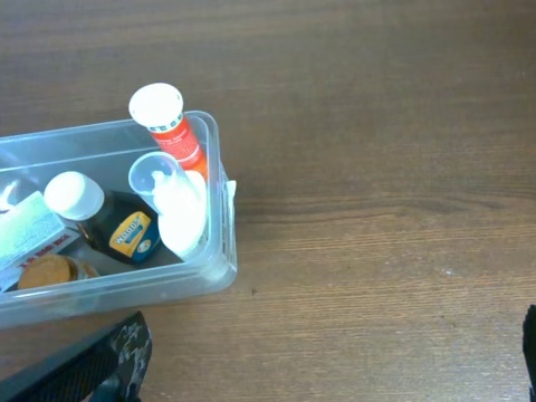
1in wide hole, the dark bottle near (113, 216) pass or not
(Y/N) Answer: N
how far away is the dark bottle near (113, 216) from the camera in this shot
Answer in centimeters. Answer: 27.5cm
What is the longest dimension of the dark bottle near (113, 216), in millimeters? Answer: 99mm
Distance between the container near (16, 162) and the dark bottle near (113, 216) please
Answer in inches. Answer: 4.8in
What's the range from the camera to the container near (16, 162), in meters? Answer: 0.312m
